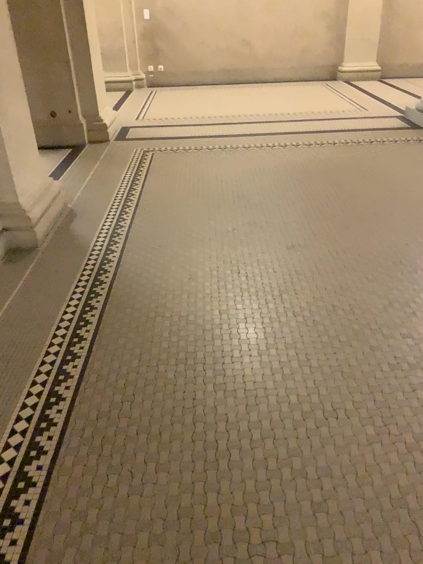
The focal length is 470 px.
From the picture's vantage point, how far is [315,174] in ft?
13.0

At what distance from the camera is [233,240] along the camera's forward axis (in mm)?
2918

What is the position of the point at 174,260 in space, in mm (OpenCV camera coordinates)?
(-213, -93, 2725)

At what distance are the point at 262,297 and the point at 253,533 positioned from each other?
1.21m

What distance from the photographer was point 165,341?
207 centimetres

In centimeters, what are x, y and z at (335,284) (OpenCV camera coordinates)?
(65, 4, 244)

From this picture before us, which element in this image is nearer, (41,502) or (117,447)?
(41,502)

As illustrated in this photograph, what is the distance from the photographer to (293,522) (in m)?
1.34

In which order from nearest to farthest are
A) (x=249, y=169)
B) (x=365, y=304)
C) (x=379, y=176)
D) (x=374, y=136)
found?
1. (x=365, y=304)
2. (x=379, y=176)
3. (x=249, y=169)
4. (x=374, y=136)

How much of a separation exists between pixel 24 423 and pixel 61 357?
365 mm

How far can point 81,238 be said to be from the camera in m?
3.03

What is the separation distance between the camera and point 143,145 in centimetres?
494

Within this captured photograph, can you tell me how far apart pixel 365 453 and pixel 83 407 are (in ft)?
3.31

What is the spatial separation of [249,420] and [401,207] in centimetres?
224

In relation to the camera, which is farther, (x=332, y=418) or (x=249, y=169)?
(x=249, y=169)

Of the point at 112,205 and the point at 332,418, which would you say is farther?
the point at 112,205

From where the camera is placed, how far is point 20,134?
2828 mm

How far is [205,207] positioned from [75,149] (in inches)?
89.1

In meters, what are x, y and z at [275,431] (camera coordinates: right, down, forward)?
(0.22, 0.54, 1.61)

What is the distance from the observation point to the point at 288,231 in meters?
3.01

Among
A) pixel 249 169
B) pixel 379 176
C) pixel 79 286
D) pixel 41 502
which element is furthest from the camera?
pixel 249 169

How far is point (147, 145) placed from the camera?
4930mm

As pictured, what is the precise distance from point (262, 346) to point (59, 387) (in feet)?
2.79
